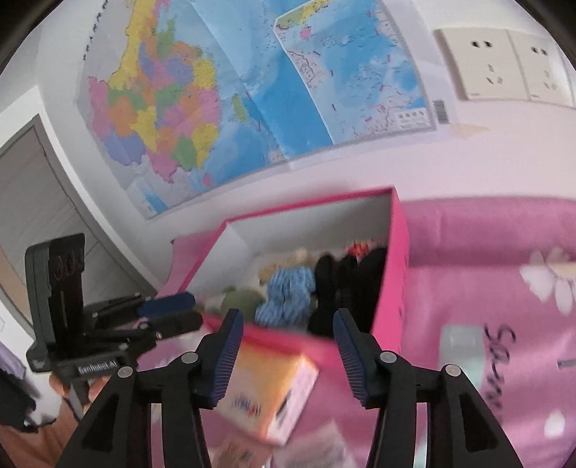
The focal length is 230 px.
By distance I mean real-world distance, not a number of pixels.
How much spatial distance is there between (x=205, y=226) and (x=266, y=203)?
241mm

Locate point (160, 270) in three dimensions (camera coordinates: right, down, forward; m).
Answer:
(-0.744, 0.199, 1.172)

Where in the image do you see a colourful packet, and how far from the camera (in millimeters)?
(273, 395), 161 millimeters

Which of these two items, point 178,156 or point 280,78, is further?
point 178,156

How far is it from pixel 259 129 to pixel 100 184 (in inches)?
40.00

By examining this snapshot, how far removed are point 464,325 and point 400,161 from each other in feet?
0.667

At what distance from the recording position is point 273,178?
36.5 centimetres

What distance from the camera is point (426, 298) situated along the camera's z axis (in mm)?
213

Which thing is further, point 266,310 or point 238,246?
point 238,246

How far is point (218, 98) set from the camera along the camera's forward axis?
0.970 feet

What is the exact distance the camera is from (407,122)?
8.44 inches

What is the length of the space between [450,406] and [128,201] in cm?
99.2

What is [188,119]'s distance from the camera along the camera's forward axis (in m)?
0.348

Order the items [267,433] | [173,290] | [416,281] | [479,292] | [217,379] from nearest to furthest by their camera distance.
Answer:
[217,379], [267,433], [479,292], [416,281], [173,290]

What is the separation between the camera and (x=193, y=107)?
0.324 metres

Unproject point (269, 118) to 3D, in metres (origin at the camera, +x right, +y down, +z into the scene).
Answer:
(-0.026, -0.163, 0.292)

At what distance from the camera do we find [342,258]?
0.733ft

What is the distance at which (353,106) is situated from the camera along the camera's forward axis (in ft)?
0.763
